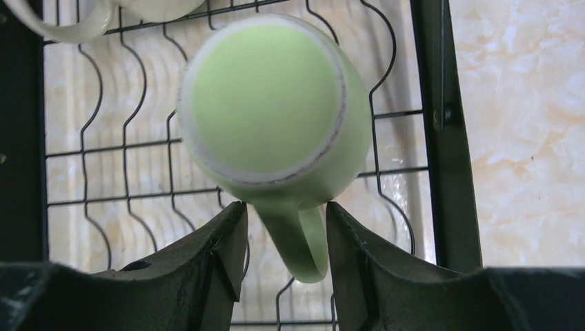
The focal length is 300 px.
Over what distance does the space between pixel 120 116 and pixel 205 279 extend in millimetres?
218

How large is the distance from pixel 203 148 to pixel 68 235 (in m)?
0.233

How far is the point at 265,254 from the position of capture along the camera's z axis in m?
0.221

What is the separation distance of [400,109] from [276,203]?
0.149 metres

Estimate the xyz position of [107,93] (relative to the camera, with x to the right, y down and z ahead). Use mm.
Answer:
(-156, -62, 249)

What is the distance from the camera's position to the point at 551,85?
19.8 centimetres

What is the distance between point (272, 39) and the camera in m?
0.092

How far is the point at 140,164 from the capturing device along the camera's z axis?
9.45 inches

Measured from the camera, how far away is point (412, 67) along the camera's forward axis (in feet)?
0.698

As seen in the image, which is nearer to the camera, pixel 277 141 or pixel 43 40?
pixel 277 141

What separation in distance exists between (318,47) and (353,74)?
0.56 inches

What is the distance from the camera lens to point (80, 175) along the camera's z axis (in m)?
0.248

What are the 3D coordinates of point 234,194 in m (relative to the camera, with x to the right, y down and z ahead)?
(-0.018, 0.008, 0.094)

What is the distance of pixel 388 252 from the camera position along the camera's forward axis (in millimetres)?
86

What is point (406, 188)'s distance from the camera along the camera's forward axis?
0.682 ft

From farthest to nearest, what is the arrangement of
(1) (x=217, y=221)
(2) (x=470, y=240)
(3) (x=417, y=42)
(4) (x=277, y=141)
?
1. (3) (x=417, y=42)
2. (2) (x=470, y=240)
3. (1) (x=217, y=221)
4. (4) (x=277, y=141)

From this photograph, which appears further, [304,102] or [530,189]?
[530,189]

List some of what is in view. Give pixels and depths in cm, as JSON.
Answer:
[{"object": "pale green mug", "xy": [269, 96], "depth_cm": 8.9}]
